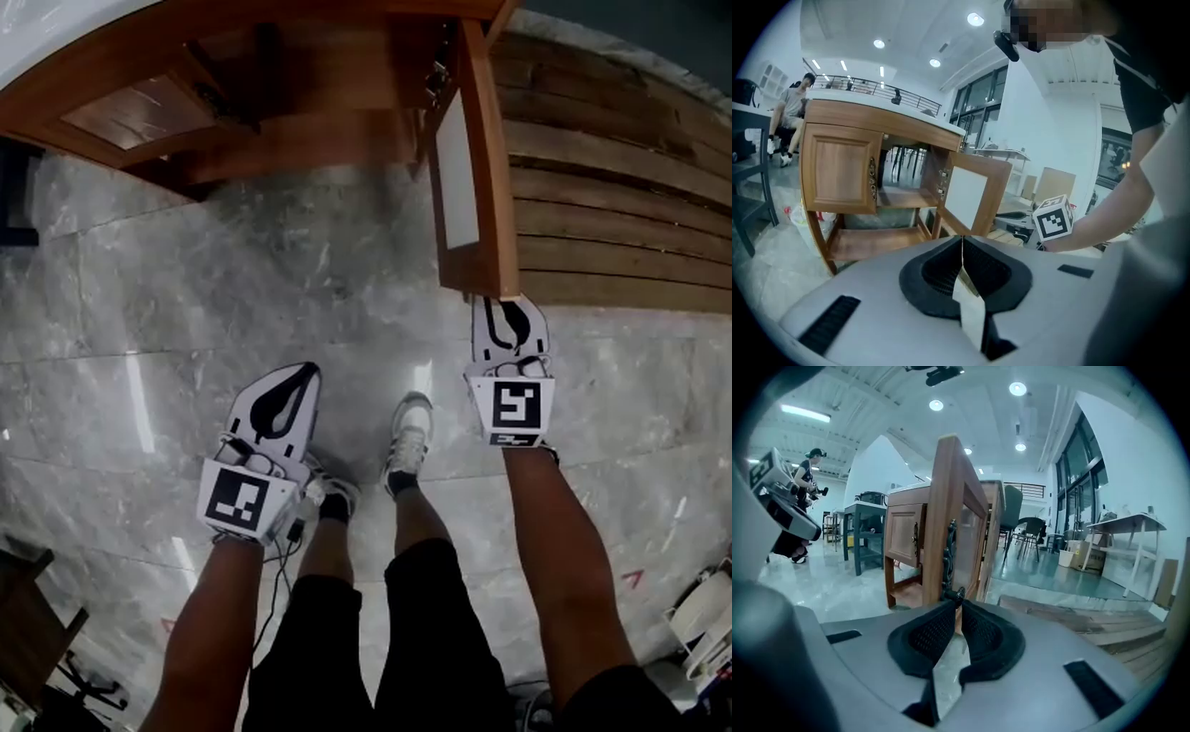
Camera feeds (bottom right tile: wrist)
What is the depth value of the surface at (x=1025, y=498)? Tell me briefly.
Answer: Maybe 518.9 cm.
What is the depth value of the surface at (x=1022, y=475)? Tell me briefly.
Answer: Maybe 500.1 cm.
What is the depth value of the surface at (x=1046, y=469)? Tell me briefly.
Answer: Maybe 421.5 cm.
What is the depth value of the surface at (x=1022, y=589)? Tell me briefly.
Answer: Maybe 70.4 cm.
